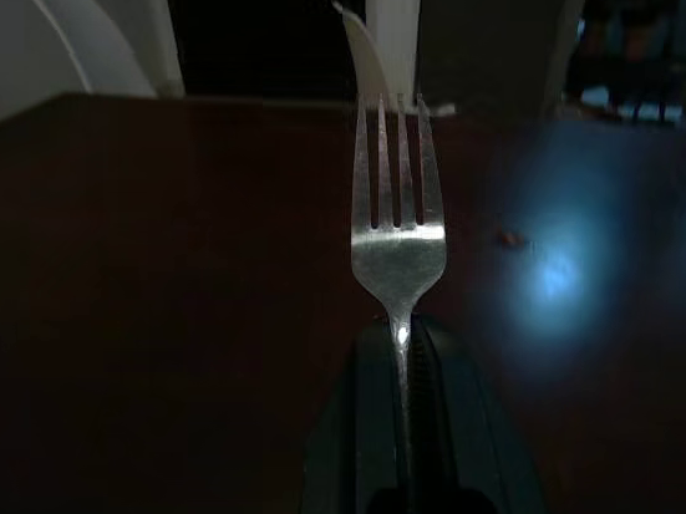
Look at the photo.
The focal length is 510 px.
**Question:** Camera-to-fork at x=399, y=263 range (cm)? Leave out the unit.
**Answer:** 11.9

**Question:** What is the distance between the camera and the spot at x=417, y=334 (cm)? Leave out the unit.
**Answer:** 10.0

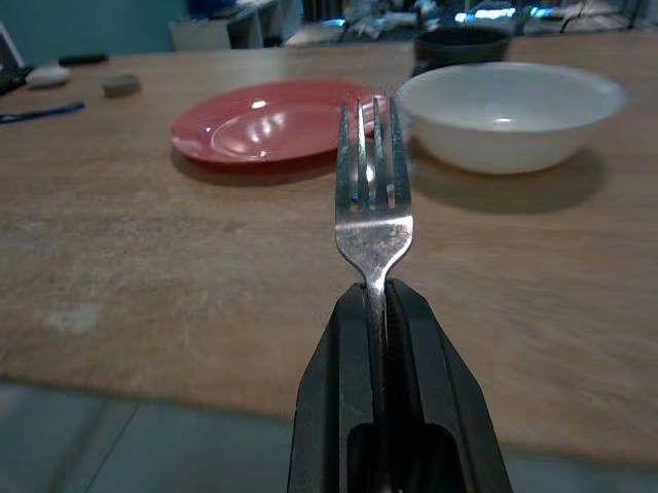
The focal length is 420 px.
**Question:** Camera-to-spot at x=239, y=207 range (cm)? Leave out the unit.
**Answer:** 30.9

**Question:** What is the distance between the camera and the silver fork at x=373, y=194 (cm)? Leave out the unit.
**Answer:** 12.9

